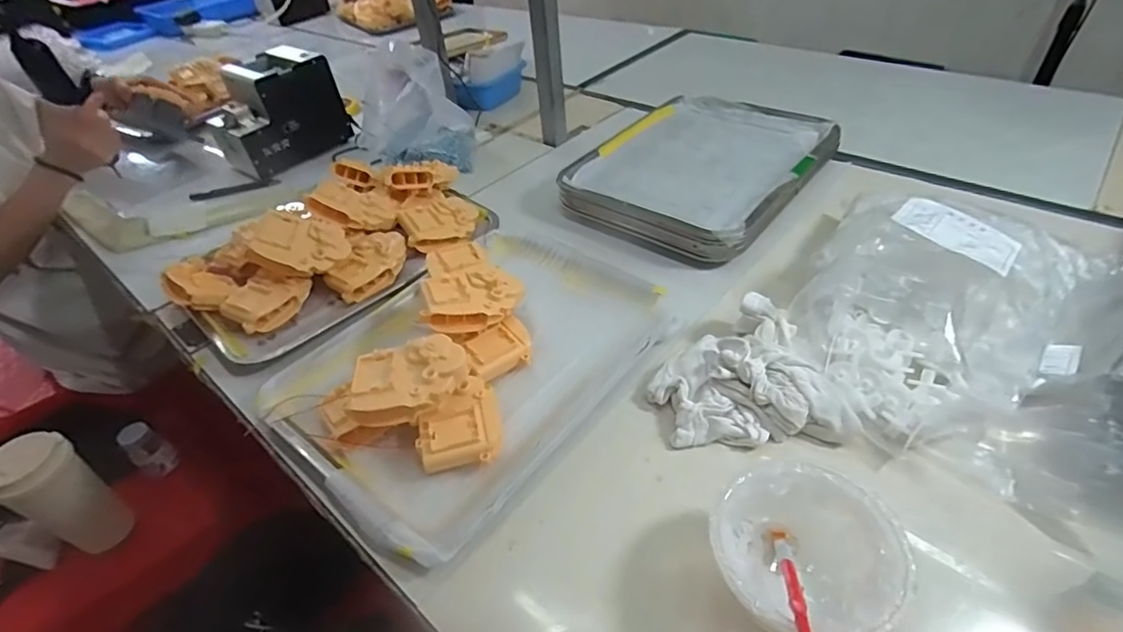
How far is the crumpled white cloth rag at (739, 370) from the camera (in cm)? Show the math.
Endpoints: (743, 297), (842, 442)
True size ≈ 15.3 cm
Size in the image = sqrt((842 - 743)^2 + (442 - 297)^2) = 176 px
Focal length ≈ 550 px
Depth = focal length * true size / size in the image = 550 * 15.3 / 176 = 47.8 cm
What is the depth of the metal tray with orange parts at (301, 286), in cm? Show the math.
Endpoints: (207, 326), (456, 169)
True size ≈ 35.6 cm
Size in the image = sqrt((456 - 207)^2 + (326 - 169)^2) = 294 px
Depth = focal length * true size / size in the image = 550 * 35.6 / 294 = 66.6 cm
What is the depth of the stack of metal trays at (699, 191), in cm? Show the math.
Endpoints: (560, 200), (839, 127)
True size ≈ 39.6 cm
Size in the image = sqrt((839 - 560)^2 + (200 - 127)^2) = 288 px
Depth = focal length * true size / size in the image = 550 * 39.6 / 288 = 75.6 cm
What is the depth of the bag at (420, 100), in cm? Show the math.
Endpoints: (397, 40), (397, 163)
True size ≈ 18.8 cm
Size in the image = 163 - 40 = 123 px
Depth = focal length * true size / size in the image = 550 * 18.8 / 123 = 84.1 cm
